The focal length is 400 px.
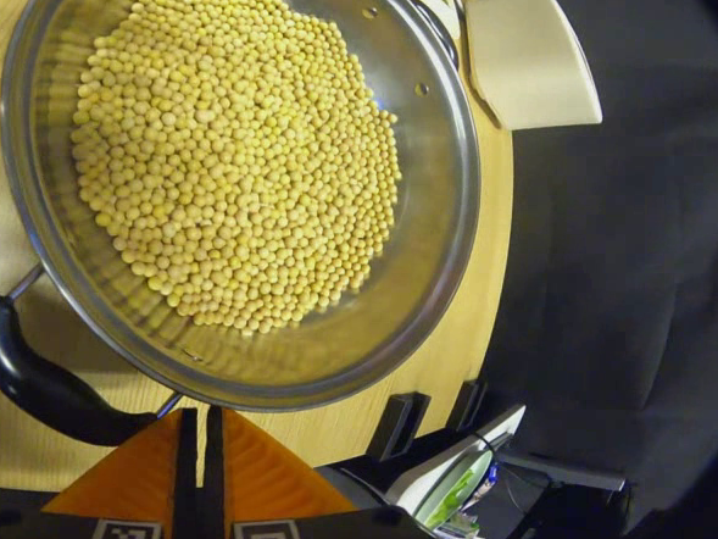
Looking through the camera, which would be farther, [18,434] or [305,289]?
[305,289]

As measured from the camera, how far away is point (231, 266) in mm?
181

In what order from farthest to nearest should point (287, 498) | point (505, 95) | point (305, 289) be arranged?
point (505, 95)
point (305, 289)
point (287, 498)

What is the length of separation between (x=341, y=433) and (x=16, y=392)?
0.865 feet

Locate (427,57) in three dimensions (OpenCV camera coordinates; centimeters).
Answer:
(6.2, -15.6, 23.2)

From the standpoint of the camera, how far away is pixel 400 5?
8.00 inches

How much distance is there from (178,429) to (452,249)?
197 millimetres

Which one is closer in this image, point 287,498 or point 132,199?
point 287,498

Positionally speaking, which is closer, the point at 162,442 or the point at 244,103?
the point at 162,442

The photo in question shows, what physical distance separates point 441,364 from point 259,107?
341 millimetres

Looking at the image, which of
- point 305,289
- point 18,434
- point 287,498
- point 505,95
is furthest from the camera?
point 505,95

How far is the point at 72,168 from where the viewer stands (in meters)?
0.120

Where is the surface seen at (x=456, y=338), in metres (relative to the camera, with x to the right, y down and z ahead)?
(0.115, 0.085, 0.429)

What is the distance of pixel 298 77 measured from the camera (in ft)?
0.661

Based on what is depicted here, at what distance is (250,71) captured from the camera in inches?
7.03

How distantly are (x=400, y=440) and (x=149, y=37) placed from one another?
0.409m

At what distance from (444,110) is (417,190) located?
2.65 inches

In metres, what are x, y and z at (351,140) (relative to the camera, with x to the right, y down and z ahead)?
(0.000, -0.089, 0.232)

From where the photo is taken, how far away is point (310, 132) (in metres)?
0.210

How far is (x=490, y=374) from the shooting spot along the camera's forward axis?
0.534 m

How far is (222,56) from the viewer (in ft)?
0.543

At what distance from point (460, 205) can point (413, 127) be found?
68mm

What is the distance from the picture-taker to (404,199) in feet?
0.869
